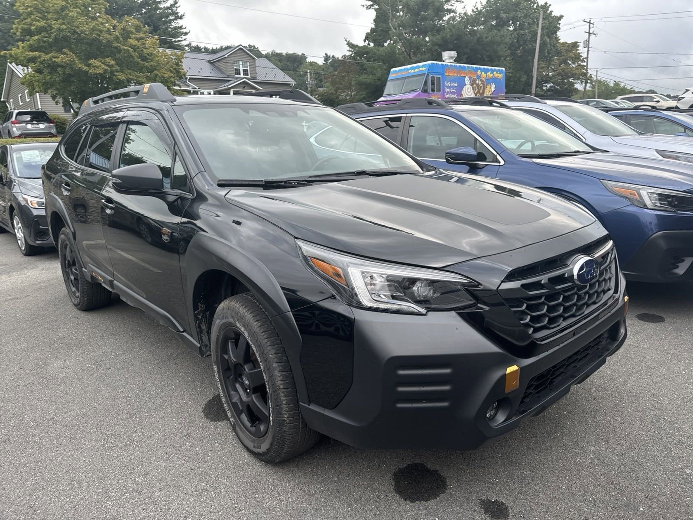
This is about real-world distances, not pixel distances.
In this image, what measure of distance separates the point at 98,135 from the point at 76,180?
42 centimetres

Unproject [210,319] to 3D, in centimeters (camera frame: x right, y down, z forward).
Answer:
(-73, 32, 283)

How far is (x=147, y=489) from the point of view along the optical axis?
2.38m

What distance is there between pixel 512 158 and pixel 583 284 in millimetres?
2780

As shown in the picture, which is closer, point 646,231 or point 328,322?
point 328,322

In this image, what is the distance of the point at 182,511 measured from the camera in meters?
2.24

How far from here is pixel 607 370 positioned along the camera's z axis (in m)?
3.29

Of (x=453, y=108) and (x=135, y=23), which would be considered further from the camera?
(x=135, y=23)

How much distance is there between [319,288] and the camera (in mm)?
2031

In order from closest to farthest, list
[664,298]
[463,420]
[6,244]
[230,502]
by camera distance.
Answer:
[463,420] < [230,502] < [664,298] < [6,244]

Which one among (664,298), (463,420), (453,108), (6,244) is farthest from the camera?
(6,244)

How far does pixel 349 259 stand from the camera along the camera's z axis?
79.6 inches

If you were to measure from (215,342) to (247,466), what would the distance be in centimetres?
61

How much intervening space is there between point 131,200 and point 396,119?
134 inches

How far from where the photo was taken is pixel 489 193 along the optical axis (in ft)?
9.25

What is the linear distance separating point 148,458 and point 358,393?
131cm

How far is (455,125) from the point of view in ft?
17.1

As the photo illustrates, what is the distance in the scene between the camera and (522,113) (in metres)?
5.96

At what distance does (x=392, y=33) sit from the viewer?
43906 millimetres

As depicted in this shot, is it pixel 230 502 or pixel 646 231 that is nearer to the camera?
pixel 230 502

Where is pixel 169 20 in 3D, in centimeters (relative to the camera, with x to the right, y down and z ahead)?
(-1806, -2447, 5384)

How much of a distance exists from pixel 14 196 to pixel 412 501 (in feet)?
23.2

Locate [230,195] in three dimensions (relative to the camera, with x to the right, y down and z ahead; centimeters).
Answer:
(-58, -32, 262)
